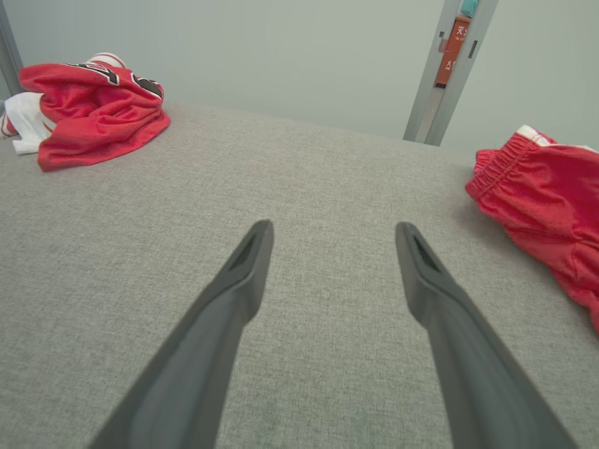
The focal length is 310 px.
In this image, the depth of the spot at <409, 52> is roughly 24.6 inches.
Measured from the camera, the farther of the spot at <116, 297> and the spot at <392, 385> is the spot at <116, 297>.
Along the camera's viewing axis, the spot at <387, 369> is 7.0 inches out.
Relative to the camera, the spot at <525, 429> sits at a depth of 1.8 inches.
